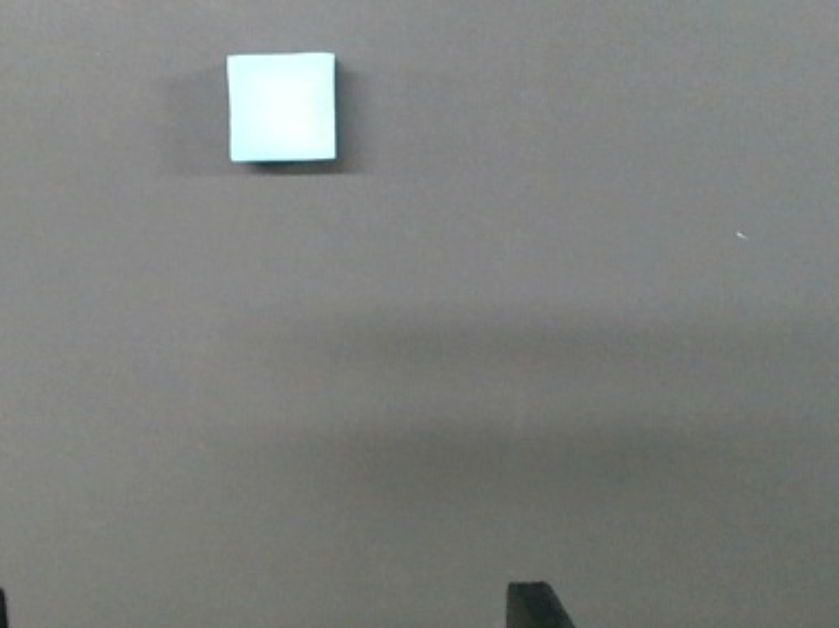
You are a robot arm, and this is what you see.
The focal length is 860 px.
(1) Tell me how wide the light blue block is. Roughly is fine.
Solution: About 6 cm
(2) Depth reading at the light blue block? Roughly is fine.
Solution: About 48 cm
